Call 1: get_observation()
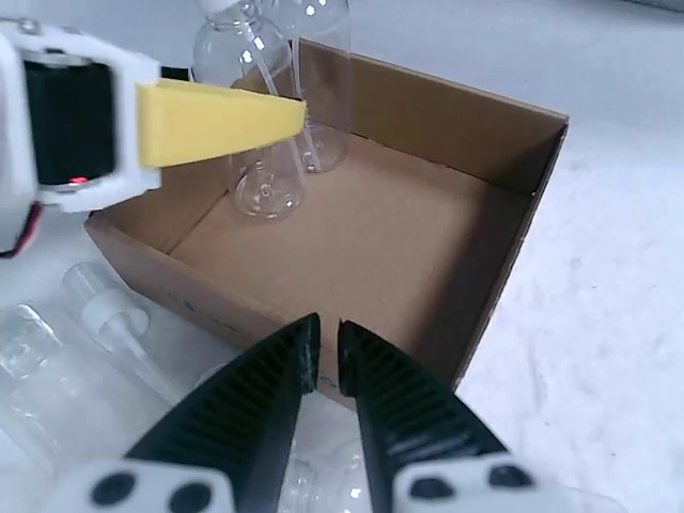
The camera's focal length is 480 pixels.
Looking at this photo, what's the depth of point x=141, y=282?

about 0.216 meters

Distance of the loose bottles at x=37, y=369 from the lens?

about 0.213 meters

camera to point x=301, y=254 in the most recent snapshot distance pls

about 0.244 meters

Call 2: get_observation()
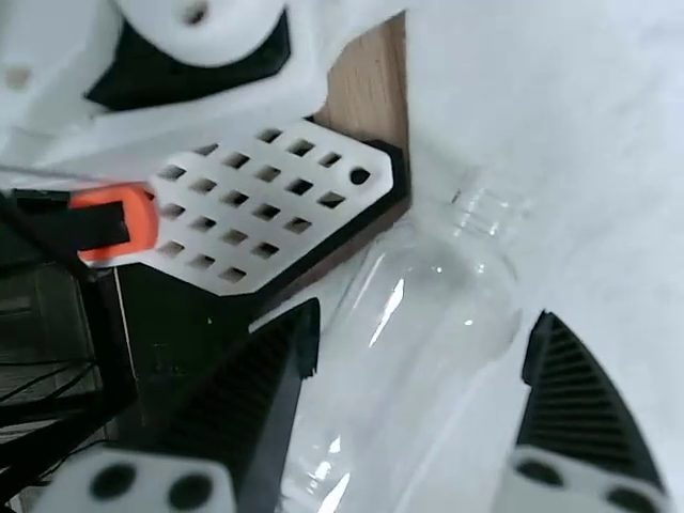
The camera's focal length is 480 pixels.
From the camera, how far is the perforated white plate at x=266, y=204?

about 0.142 meters

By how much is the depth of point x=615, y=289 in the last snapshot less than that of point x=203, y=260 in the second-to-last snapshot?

0.100 meters

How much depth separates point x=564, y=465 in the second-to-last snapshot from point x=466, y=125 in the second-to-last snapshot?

about 0.056 meters

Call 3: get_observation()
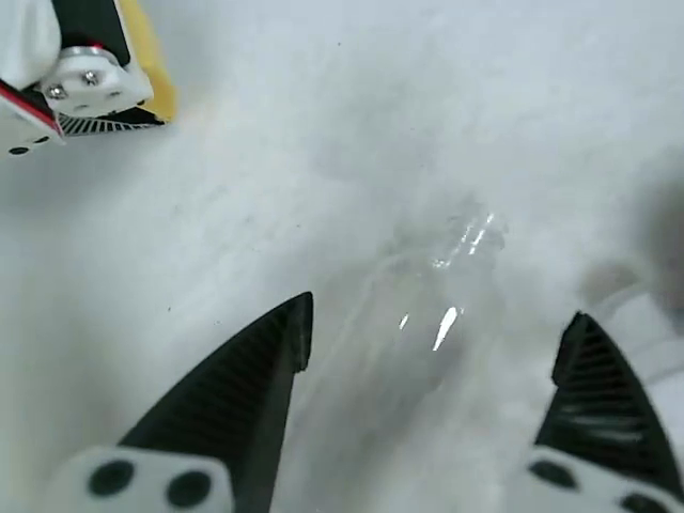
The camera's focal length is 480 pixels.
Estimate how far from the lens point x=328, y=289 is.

about 0.182 meters

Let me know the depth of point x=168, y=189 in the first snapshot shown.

about 0.229 meters

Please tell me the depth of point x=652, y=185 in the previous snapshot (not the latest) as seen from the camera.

about 0.141 meters

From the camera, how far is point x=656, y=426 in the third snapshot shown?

about 0.084 meters

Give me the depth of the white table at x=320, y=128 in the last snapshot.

about 0.214 meters

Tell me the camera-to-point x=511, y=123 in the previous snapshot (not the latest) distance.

about 0.142 meters

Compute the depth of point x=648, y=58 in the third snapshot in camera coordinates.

about 0.187 meters

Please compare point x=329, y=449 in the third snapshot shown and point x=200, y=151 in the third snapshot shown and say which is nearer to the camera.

point x=329, y=449 in the third snapshot shown

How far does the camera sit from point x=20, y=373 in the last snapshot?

about 0.202 meters

